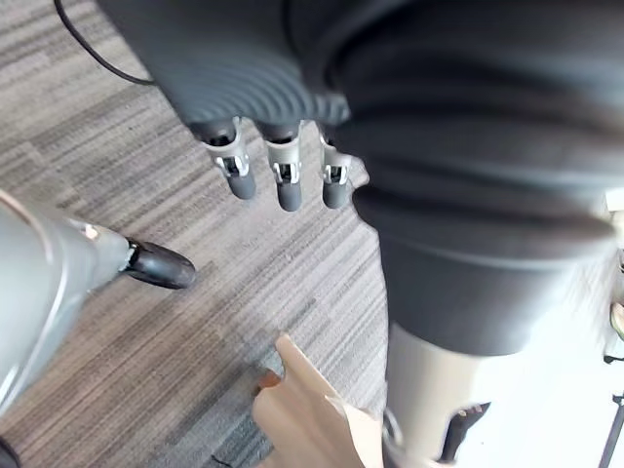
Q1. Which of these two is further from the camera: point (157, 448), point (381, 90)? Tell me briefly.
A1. Point (157, 448), by depth.

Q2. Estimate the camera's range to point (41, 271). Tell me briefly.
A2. Point (41, 271) sits about 6.5 inches away.

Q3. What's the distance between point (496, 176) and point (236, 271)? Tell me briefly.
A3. My estimate is 23.3 inches.

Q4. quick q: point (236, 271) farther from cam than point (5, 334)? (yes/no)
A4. Yes

